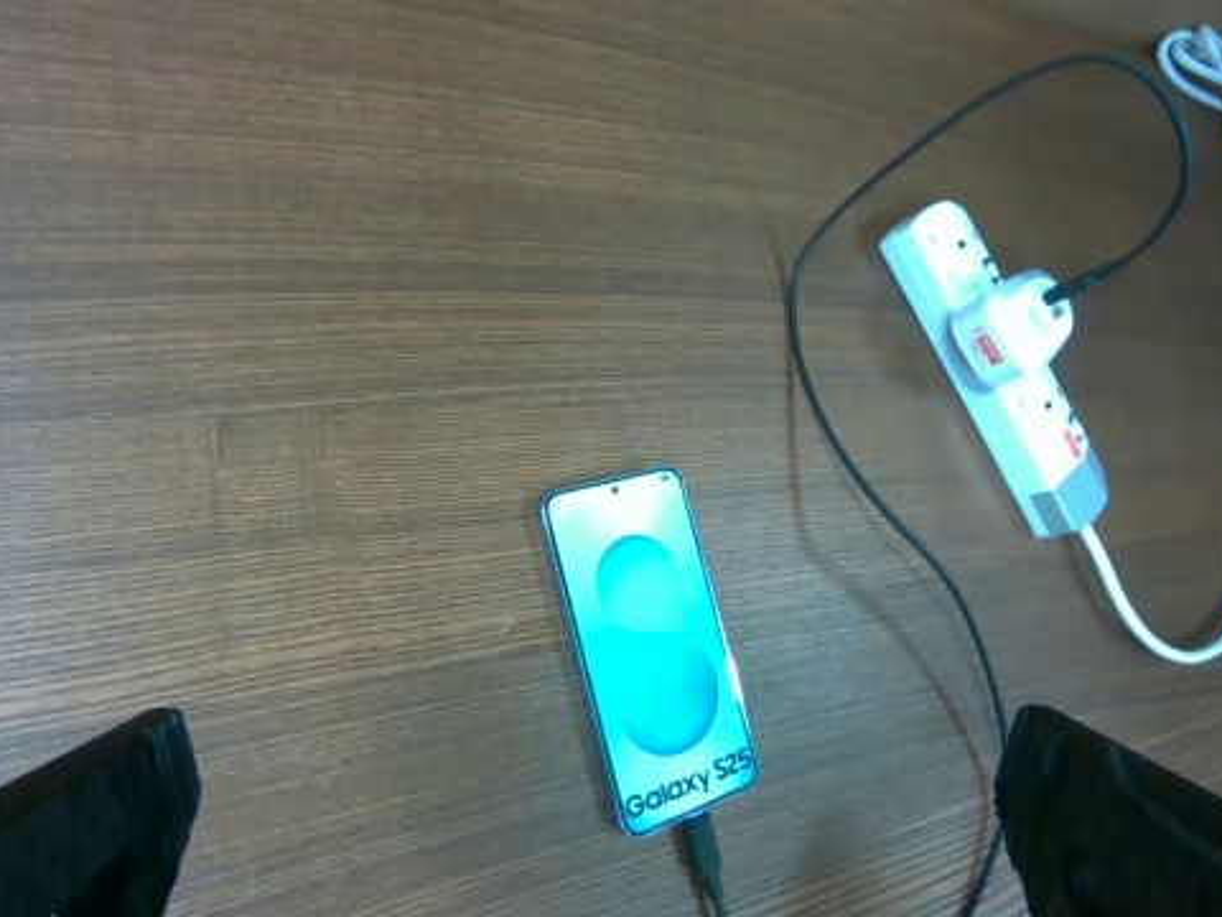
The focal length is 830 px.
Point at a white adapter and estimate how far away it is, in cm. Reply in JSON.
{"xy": [999, 332], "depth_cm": 43.7}
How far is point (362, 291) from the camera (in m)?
0.340
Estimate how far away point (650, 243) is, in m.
0.410
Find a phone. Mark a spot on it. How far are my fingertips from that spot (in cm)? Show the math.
Where the fingertips would meet: pixel (593, 753), depth: about 9.5 cm
Phone: pixel (632, 571), depth: about 35.9 cm
Forward = object depth - fingertip depth = 35.9 - 9.5 = 26.4 cm
Right of the fingertips: about 1.4 cm
Down from the fingertips: about 1.4 cm
Total distance = sqrt(forward^2 + right^2 + down^2) = sqrt(26.4^2 + 1.4^2 + 1.4^2) = 26.5 cm
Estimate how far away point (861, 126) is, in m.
0.498
